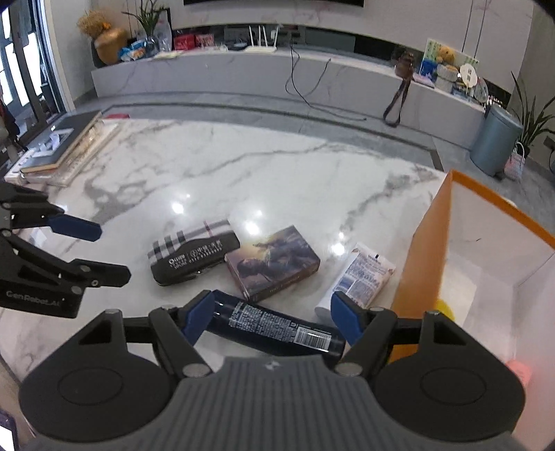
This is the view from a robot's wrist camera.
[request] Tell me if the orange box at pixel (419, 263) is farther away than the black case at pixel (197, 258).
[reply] No.
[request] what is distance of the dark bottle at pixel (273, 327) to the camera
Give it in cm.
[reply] Looks like 21.9 centimetres.
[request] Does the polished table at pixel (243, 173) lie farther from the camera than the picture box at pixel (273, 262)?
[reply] Yes.
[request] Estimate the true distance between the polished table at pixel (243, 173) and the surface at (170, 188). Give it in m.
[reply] I'd say 0.116 metres.
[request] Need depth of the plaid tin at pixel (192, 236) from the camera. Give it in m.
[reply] It's 0.292 metres away.
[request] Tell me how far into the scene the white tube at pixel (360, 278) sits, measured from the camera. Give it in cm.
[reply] Roughly 26.4 centimetres.
